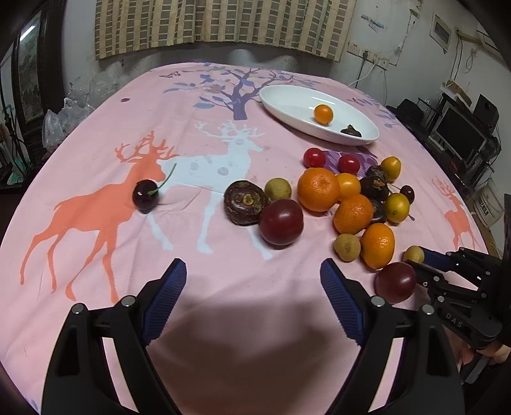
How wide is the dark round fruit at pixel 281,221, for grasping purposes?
1.4 inches
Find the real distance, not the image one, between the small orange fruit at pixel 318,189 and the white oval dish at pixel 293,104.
11.7 inches
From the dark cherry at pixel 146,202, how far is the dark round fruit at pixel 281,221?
4.8 inches
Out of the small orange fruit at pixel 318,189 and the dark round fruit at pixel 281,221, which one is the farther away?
the small orange fruit
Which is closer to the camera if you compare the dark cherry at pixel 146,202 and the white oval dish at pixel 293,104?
the dark cherry
